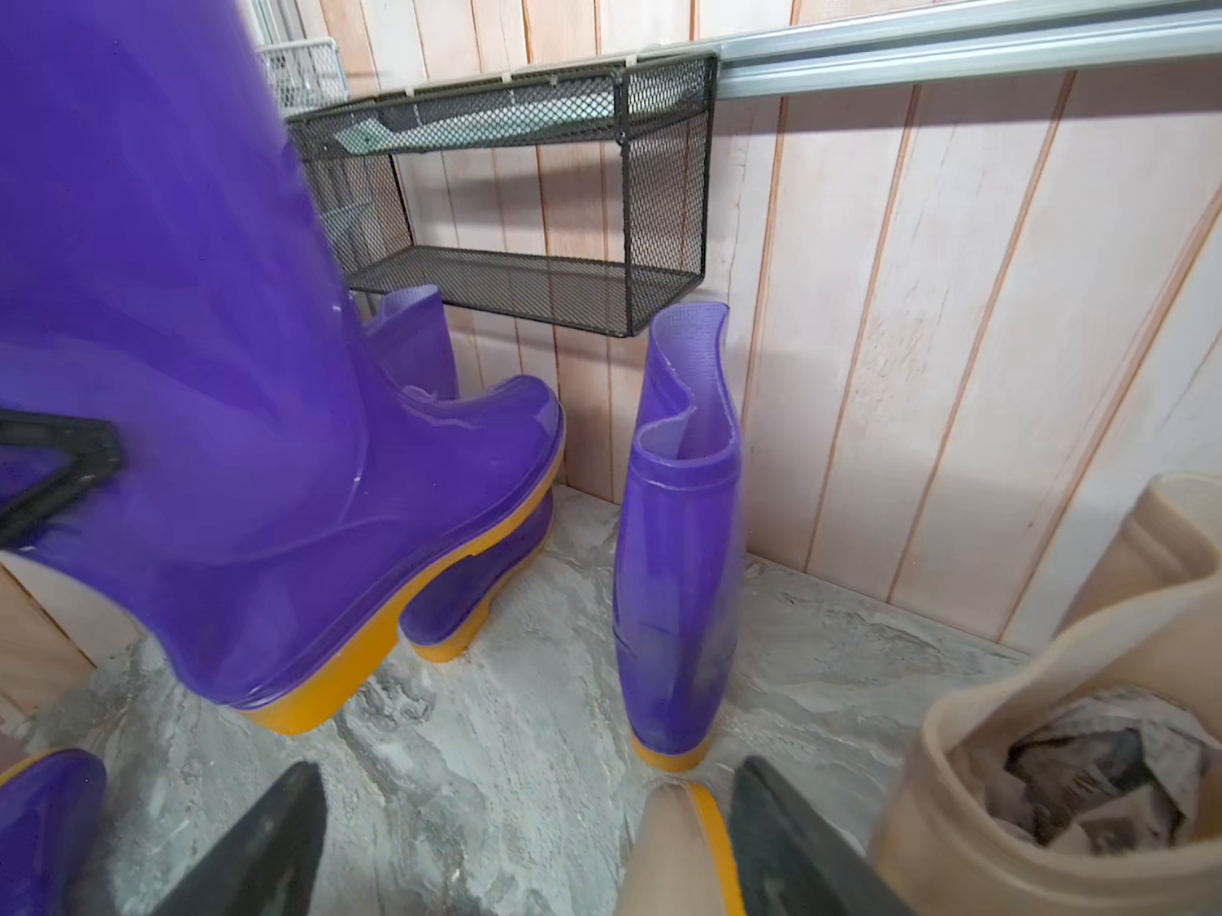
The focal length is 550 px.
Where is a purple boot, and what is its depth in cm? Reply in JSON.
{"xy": [679, 536], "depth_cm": 24.2}
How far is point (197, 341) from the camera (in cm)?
19.0
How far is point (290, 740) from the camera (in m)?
0.462
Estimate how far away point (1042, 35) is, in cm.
26.3
